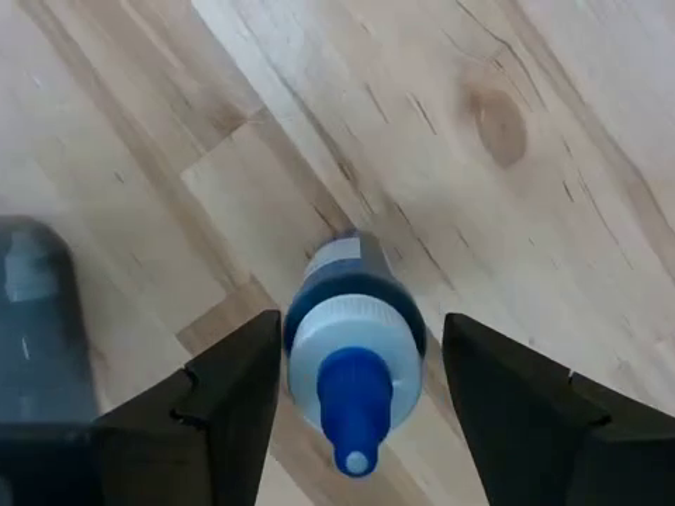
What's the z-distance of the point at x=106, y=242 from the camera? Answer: The distance between the lens and the point at x=106, y=242 is 0.184 meters.
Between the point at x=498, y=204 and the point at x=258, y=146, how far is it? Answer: The actual distance between the point at x=258, y=146 and the point at x=498, y=204 is close to 0.095 meters.
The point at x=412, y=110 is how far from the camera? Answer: Looking through the camera, the point at x=412, y=110 is about 0.171 meters away.
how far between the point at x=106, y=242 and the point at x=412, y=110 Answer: The vector from the point at x=106, y=242 to the point at x=412, y=110 has a length of 0.133 meters.
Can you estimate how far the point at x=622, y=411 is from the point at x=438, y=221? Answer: The straight-line distance between the point at x=438, y=221 and the point at x=622, y=411 is 0.120 meters.
